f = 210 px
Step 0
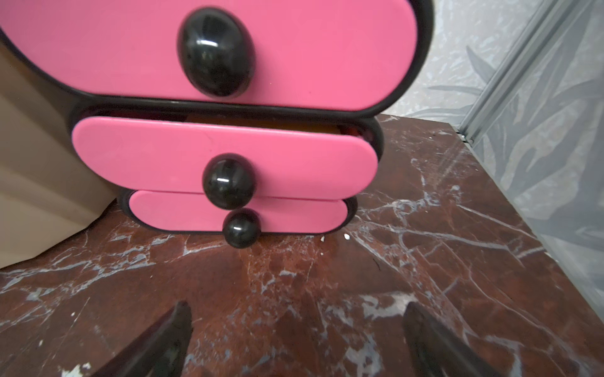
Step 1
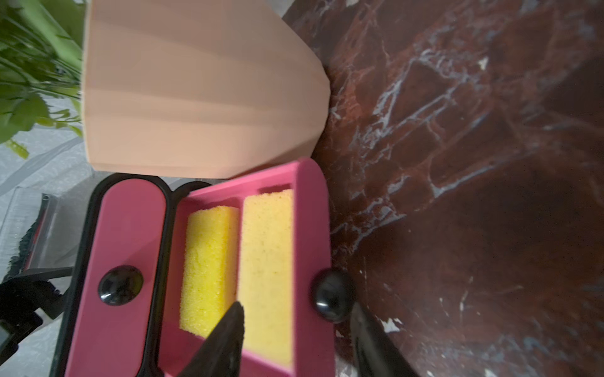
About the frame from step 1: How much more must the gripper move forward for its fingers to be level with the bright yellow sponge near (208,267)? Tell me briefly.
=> 7.9 centimetres along the approach axis.
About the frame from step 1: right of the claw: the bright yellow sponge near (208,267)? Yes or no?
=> no
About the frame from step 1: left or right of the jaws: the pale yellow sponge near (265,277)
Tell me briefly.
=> My answer: left.
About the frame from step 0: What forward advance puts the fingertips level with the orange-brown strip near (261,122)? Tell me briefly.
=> Roughly 5.8 centimetres ahead of the tips.
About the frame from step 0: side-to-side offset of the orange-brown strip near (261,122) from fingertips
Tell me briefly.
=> Around 1.9 centimetres left.
